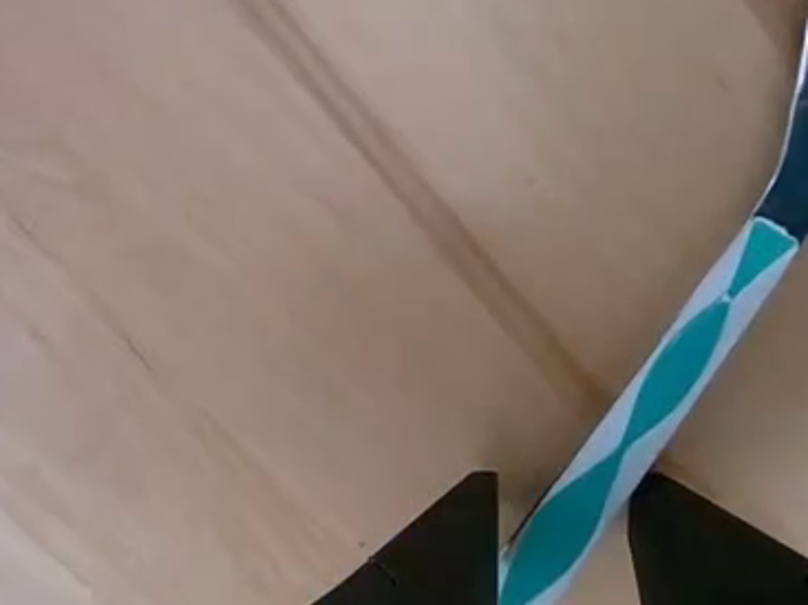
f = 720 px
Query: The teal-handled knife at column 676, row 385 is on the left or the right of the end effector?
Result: right
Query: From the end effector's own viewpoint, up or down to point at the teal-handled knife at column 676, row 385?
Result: up
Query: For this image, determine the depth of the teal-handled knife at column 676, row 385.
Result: around 0.089 m
